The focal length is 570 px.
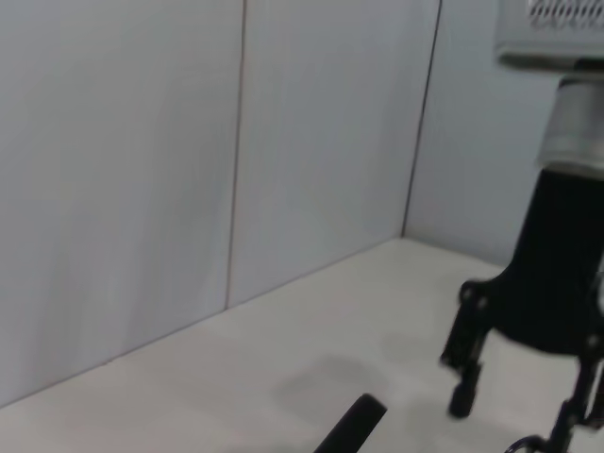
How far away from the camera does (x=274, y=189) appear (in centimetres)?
58.2

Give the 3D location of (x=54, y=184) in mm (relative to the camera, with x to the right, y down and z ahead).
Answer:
(-160, -30, 384)

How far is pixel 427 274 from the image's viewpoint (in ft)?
2.45

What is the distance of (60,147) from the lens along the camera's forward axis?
0.38 metres

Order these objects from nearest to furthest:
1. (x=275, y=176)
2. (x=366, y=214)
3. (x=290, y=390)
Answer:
(x=290, y=390) → (x=275, y=176) → (x=366, y=214)

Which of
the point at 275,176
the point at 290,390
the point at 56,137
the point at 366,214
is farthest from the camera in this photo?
the point at 366,214

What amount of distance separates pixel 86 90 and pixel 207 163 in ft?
0.43

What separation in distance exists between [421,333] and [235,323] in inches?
7.43

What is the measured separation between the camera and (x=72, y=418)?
403 mm

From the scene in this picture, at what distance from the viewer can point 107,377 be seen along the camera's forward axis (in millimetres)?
452

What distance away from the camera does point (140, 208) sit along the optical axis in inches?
17.62

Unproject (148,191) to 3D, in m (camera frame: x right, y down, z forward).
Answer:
(-0.115, -0.030, 0.450)

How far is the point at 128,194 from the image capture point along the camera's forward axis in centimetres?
43.6

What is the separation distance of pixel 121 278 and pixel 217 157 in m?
0.13

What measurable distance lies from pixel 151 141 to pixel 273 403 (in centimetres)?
22.2

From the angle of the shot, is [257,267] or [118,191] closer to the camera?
[118,191]

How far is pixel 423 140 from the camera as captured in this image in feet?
2.72

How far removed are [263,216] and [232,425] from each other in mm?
226

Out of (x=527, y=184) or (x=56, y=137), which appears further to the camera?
(x=527, y=184)

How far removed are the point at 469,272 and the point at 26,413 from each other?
56.4 cm

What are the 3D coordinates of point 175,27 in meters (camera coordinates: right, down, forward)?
(-0.089, -0.149, 0.427)

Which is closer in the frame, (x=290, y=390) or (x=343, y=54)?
(x=290, y=390)

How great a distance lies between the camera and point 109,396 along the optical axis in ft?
1.41
